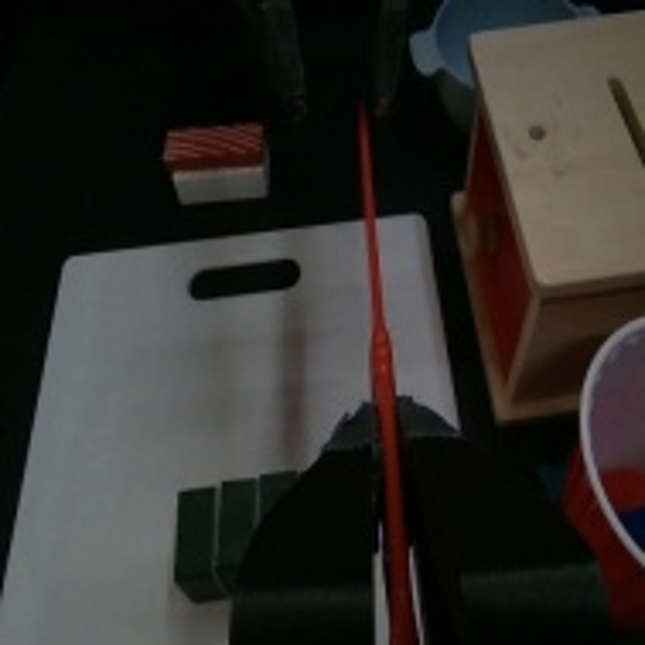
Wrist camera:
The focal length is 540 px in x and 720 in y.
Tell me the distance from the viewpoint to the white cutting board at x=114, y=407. 35.7 cm
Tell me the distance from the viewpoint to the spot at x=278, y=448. 33.5 cm
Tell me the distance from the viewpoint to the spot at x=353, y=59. 50.3 cm
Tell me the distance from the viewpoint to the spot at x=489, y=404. 33.5 cm
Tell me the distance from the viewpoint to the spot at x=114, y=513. 32.4 cm
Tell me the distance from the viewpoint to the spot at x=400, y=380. 34.6 cm
